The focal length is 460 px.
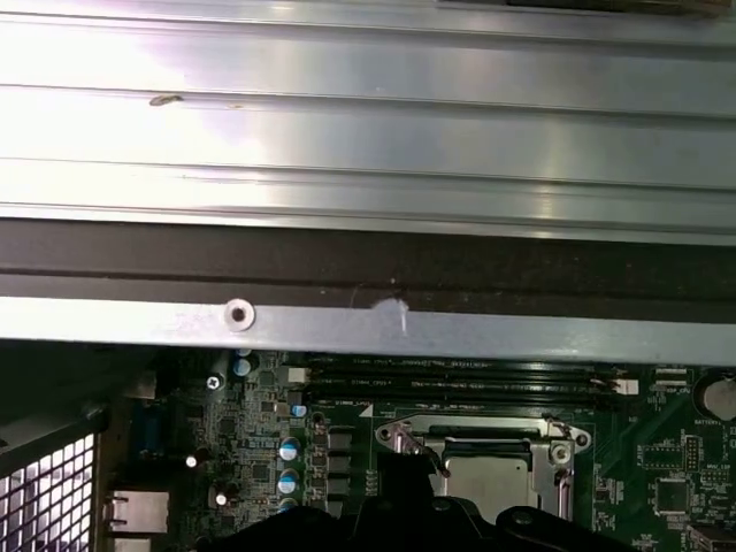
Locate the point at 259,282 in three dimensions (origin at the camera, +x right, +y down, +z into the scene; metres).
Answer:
(-0.016, 0.000, 0.068)

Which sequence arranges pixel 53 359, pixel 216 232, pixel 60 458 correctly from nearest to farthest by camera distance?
pixel 216 232, pixel 53 359, pixel 60 458

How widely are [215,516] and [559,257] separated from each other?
210mm

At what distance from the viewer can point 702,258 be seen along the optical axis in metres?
0.069

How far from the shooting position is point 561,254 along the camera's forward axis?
6.9 cm

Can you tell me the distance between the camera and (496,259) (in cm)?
6.8

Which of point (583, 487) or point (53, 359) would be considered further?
point (583, 487)

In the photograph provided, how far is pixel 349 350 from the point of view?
69 millimetres

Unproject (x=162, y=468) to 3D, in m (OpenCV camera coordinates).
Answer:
(-0.093, 0.084, 0.203)

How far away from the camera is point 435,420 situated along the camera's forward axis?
0.215 meters

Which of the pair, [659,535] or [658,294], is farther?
[659,535]

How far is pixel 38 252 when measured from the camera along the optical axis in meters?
0.068

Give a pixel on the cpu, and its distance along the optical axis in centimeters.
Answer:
(495, 481), 20.7 centimeters

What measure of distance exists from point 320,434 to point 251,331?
15.9 cm

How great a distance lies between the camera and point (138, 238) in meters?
0.068

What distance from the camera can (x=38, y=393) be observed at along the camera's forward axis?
0.112 meters

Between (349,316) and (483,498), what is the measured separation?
176 mm
